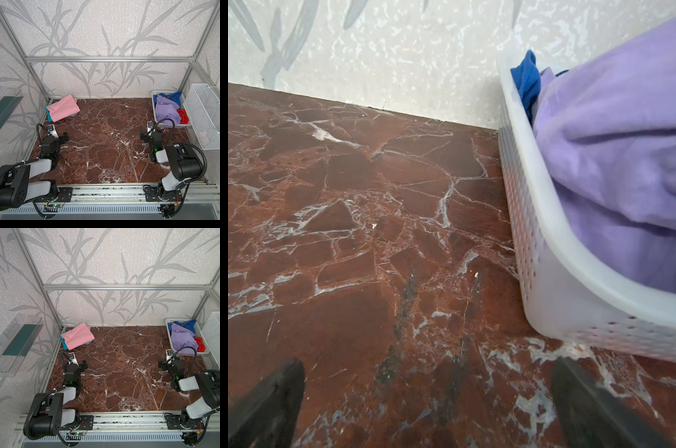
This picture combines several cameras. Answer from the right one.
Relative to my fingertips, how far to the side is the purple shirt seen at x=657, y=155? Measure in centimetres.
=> 10.6 cm right or so.
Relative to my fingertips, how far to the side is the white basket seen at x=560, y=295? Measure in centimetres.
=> 7.5 cm right or so.
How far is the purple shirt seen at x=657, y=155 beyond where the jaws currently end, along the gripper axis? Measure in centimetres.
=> Still 5.2 cm.
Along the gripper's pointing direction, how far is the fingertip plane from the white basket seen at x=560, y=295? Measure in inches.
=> 1.7 in ahead.
